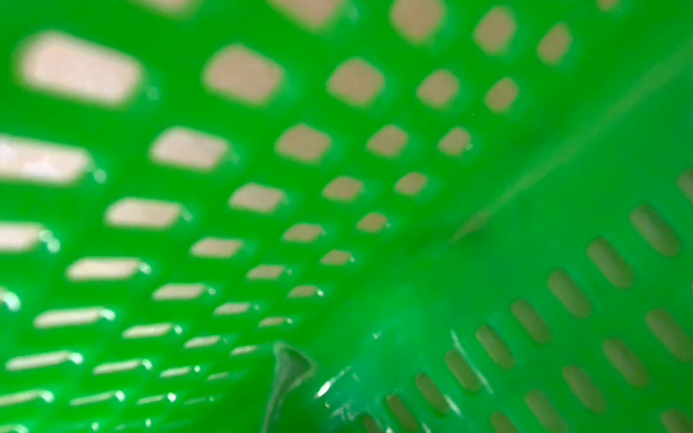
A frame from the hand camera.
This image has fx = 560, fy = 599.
**Calculate the distance from pixel (684, 167) to pixel (614, 212). (Unit: cm) Digits only.**
1.0

**what depth is pixel (561, 331) at
(Unit: cm) Digits only.**
9.0

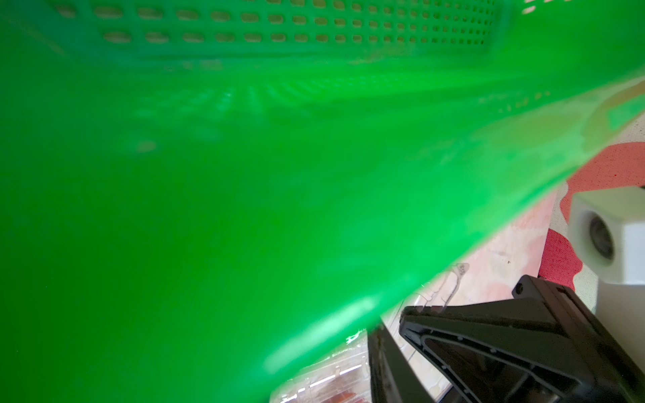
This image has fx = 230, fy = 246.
**Calculate the distance from pixel (549, 256) to pixel (537, 344). (Unit: cm) Digits only.**
55.3

**what depth is pixel (583, 287) at
(Unit: cm) Digits only.**
46.2

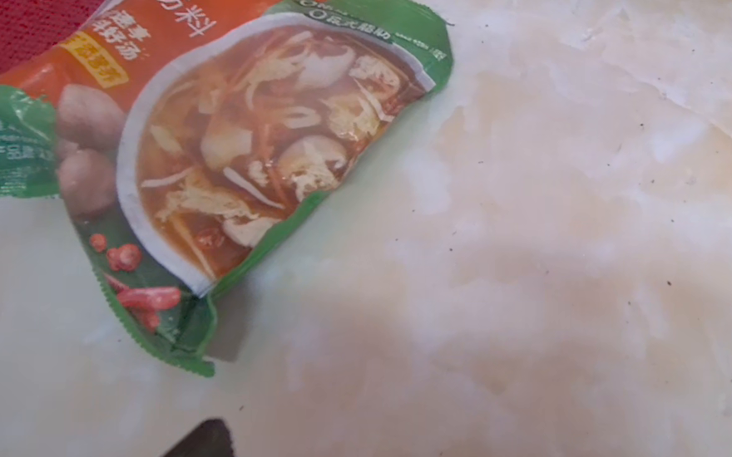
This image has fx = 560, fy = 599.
**Calculate the distance from pixel (59, 77) to pixel (38, 378). (Unit: cm) Digits only.**
7.6

**what depth is pixel (615, 165) at
(Unit: cm) Digits only.**
17.4

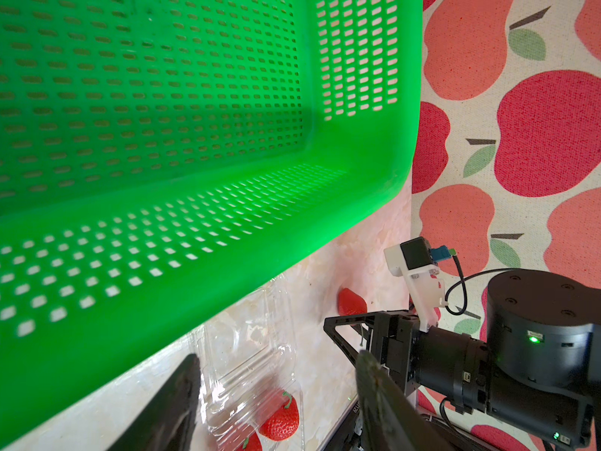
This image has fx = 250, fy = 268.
**Calculate the distance from pixel (501, 212) to pixel (473, 124). (Unit: cm) Digits only.**
16.4

**what depth is pixel (227, 409) at
(Unit: cm) Digits only.**
22.4

